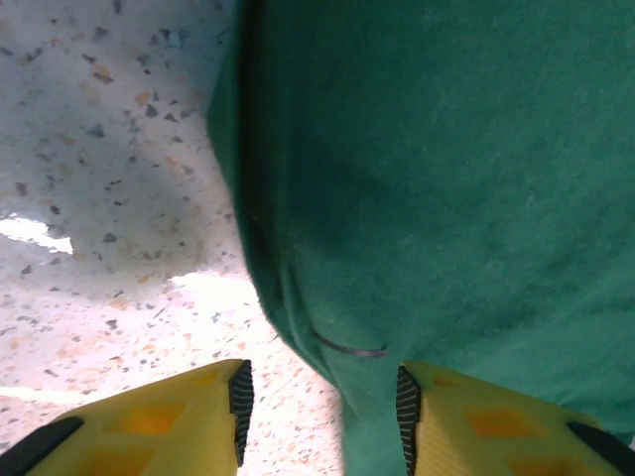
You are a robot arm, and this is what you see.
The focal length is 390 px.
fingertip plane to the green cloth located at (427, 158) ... 4.8 centimetres
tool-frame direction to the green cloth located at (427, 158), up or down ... up
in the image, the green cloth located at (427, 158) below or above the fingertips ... above
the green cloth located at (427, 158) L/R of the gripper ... right
